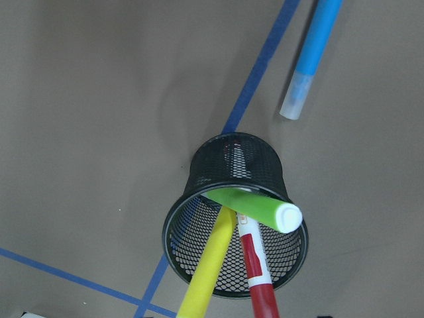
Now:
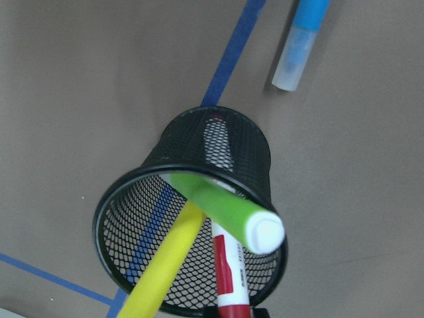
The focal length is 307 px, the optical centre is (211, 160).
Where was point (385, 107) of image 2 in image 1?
[367, 129]
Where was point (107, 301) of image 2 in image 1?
[136, 301]
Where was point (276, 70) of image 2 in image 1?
[283, 103]
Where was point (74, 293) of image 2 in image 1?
[106, 296]
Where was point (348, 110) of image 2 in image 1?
[339, 132]
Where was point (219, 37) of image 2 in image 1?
[238, 79]
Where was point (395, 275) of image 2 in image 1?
[381, 263]
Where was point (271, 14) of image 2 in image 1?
[278, 62]
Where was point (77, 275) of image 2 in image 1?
[110, 279]
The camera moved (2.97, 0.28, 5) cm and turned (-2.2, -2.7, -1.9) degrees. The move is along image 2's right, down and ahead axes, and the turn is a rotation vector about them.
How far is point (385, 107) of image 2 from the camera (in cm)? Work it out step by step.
Match in image 1: (367, 129)
Lens distortion: small
Without the rotation = (367, 129) rotated by (2.2, 2.7, 1.9) degrees = (388, 122)
Shift in y = 122 - 107 = 15 px
Pixels from centre = 122 - 160 = -38 px
Depth = (focal length * move down - pixels from centre * move ahead) / shift = (307 * 0.28 - (-38) * 5) / 15 = (85.96 - (-190)) / 15 = 275.96 / 15 = 18.4 cm
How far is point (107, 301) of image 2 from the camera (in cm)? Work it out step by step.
Match in image 1: (136, 301)
Lens distortion: small
Without the rotation = (136, 301) rotated by (2.2, 2.7, 1.9) degrees = (148, 283)
Shift in x = 148 - 107 = 41 px
Pixels from centre = 148 - 211 = -63 px
Depth = (focal length * move right - pixels from centre * move ahead) / shift = (307 * 2.97 - (-63) * 5) / 41 = (911.79 - (-315)) / 41 = 1226.79 / 41 = 29.9 cm
